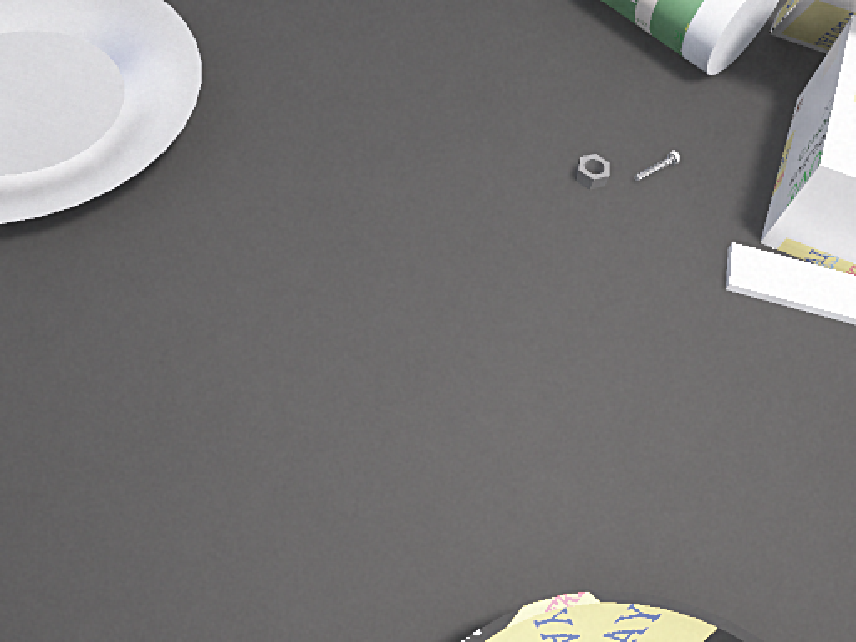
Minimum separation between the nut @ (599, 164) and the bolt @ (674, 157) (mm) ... 12
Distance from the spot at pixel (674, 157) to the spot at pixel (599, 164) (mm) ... 36
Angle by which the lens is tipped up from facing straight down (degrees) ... 32
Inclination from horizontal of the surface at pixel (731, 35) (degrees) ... 90
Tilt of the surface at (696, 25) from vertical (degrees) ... 7
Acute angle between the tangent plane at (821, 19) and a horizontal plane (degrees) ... 48
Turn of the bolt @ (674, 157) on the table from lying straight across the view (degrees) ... 35
